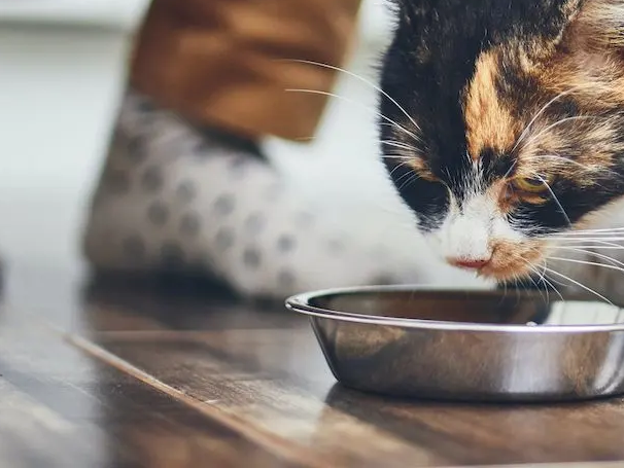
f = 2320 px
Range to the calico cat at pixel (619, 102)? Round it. I'd say 92cm.
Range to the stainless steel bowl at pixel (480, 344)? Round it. I'd say 81cm.
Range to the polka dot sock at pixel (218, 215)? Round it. I'd say 113cm.
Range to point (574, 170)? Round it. I'd say 90cm.
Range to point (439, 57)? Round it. I'd say 91cm.
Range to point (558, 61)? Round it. I'd say 90cm.
